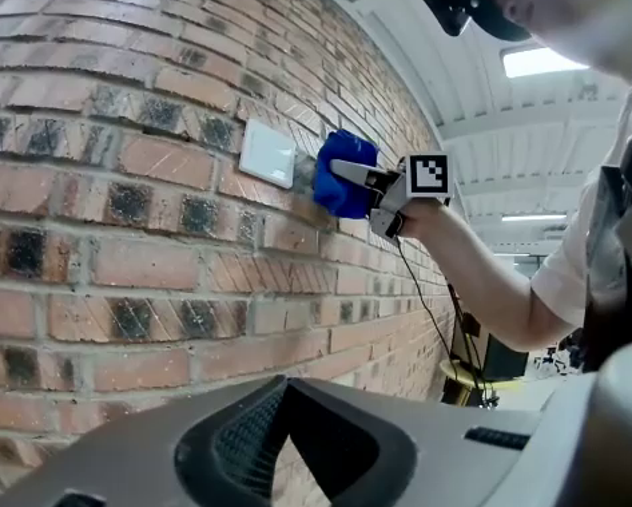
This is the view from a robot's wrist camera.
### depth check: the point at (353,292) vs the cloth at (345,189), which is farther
the point at (353,292)

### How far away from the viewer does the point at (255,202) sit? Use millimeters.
274 mm

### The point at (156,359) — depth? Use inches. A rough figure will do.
6 in

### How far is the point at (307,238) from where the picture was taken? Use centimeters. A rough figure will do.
35 cm

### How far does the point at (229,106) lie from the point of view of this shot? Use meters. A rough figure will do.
0.25 m

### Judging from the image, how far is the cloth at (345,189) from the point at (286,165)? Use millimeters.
104 mm

